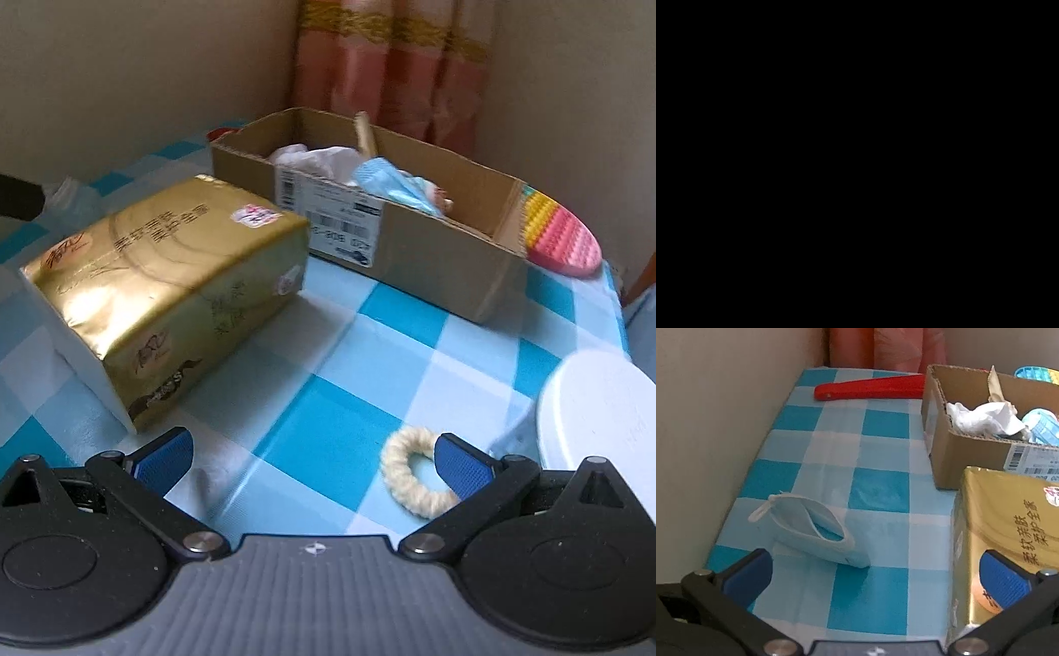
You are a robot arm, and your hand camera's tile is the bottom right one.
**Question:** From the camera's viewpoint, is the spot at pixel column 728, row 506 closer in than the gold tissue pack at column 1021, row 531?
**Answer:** no

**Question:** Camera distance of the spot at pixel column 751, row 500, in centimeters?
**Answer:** 29.2 centimeters

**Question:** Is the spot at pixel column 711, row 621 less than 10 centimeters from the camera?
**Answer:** yes

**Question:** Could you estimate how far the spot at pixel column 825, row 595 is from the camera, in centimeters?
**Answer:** 22.6 centimeters

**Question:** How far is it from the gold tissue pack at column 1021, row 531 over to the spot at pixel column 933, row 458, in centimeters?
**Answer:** 13.7 centimeters

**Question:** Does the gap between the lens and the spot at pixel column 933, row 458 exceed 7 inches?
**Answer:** yes

